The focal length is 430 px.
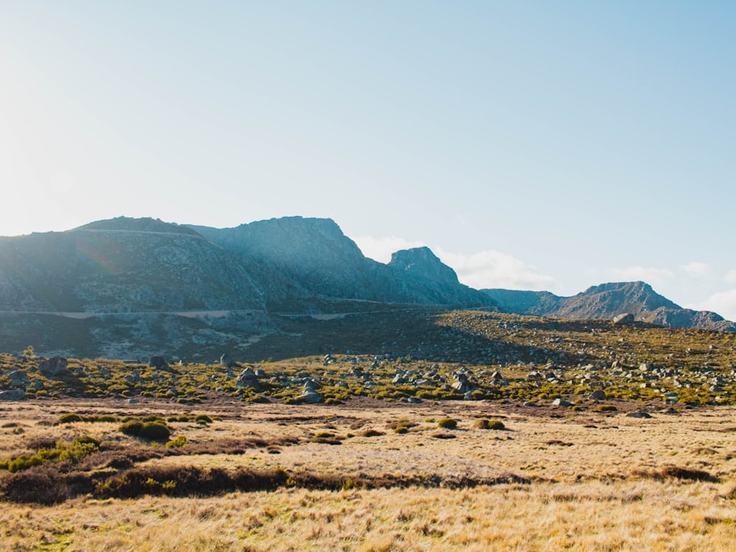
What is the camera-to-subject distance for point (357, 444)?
29519 mm

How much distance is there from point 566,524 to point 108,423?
31547 mm

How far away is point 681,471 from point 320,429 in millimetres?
25530

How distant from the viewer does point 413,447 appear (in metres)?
28.8

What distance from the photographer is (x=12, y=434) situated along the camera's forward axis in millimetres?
25869

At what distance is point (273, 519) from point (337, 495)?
363 cm

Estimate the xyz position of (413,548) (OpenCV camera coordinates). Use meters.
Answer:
(1.27, 7.51, 11.88)

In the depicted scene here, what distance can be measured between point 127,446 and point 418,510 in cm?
1688

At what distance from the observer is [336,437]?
106 ft

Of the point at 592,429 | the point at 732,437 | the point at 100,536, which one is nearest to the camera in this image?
the point at 100,536

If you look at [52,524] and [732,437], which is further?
[732,437]

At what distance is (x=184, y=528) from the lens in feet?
43.7

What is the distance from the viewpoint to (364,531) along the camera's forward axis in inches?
527

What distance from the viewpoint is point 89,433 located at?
89.4 feet

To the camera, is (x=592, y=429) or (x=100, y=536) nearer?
(x=100, y=536)

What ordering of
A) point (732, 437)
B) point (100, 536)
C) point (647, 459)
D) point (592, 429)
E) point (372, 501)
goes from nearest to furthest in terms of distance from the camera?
1. point (100, 536)
2. point (372, 501)
3. point (647, 459)
4. point (732, 437)
5. point (592, 429)

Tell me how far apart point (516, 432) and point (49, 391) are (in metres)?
52.8

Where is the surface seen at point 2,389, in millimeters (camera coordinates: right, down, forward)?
(-42654, 13336, 52471)

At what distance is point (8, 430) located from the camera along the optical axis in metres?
27.0

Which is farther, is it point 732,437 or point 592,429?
point 592,429

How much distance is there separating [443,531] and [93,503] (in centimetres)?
1232

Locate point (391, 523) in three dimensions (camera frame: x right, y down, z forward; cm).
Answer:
(78, 810, 1413)

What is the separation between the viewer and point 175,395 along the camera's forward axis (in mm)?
56037
